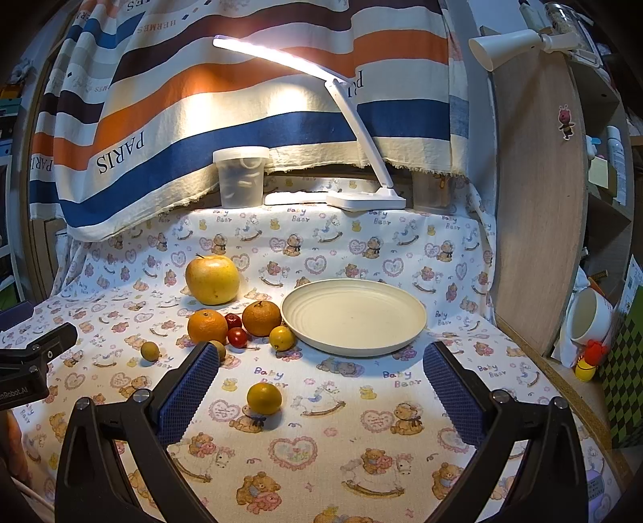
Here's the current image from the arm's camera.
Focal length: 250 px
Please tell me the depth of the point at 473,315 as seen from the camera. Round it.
approximately 0.39 meters

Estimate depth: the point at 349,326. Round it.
approximately 0.32 meters

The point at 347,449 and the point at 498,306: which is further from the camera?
the point at 498,306

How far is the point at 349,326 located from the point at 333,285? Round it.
approximately 0.11 meters

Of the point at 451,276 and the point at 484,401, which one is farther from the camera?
the point at 451,276

